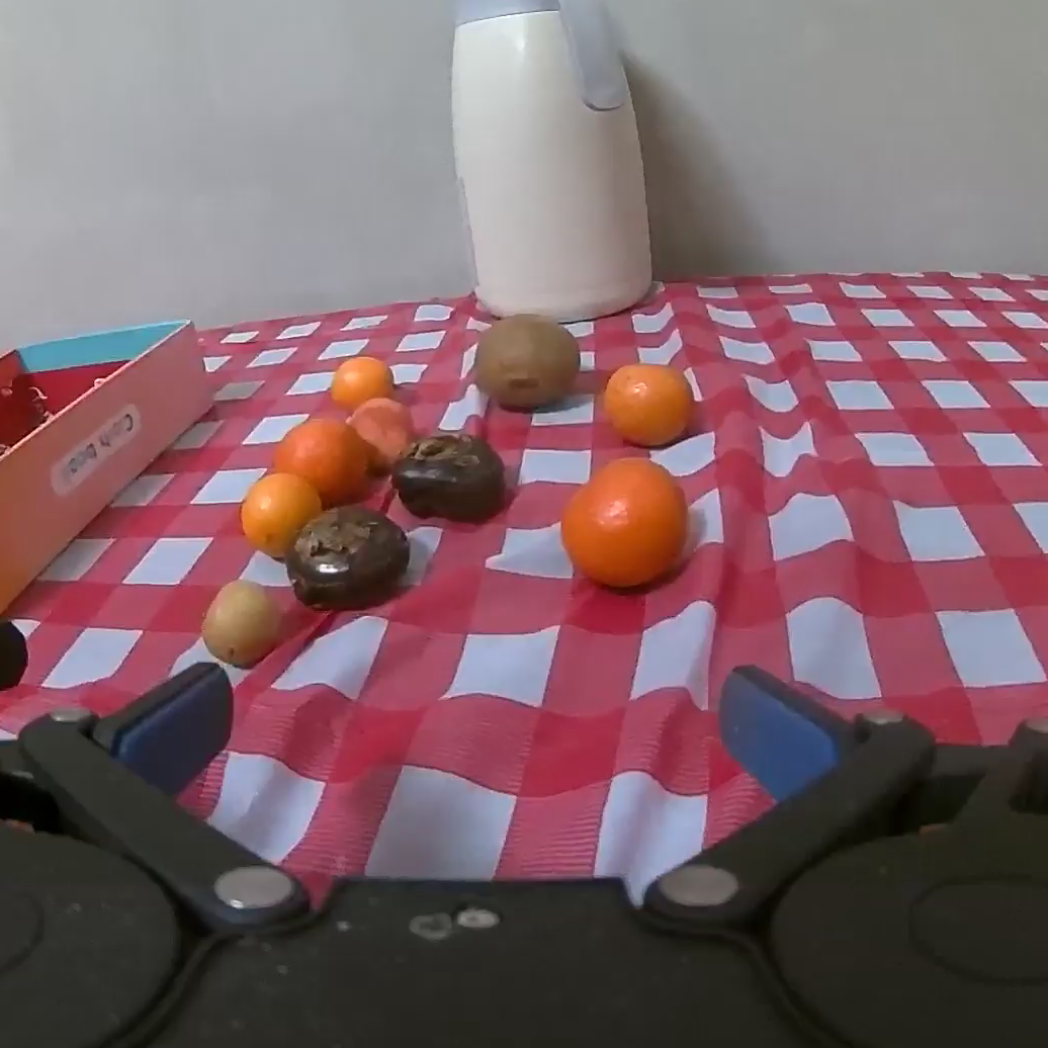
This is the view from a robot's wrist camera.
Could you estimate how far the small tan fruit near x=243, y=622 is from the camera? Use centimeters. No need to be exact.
~22 cm.
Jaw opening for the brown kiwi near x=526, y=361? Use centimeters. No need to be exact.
~5 cm.
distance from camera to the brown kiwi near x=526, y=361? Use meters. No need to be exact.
~0.35 m.
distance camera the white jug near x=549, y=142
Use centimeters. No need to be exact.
~42 cm.
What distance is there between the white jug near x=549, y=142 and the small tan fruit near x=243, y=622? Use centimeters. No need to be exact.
~34 cm.
